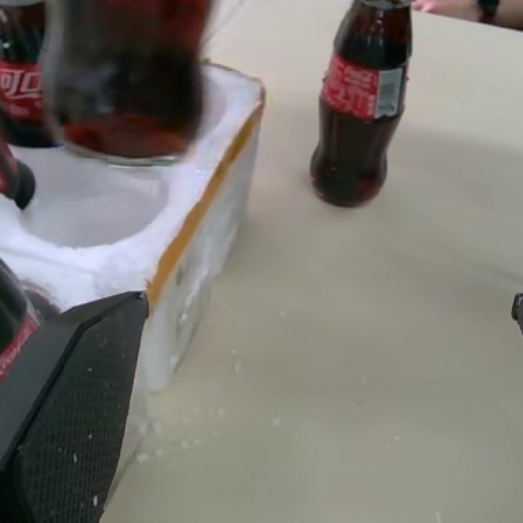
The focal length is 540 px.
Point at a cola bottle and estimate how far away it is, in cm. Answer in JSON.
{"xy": [366, 77], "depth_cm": 32.4}
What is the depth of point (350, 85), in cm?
33.0
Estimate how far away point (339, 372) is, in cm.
29.6
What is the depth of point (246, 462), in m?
0.260
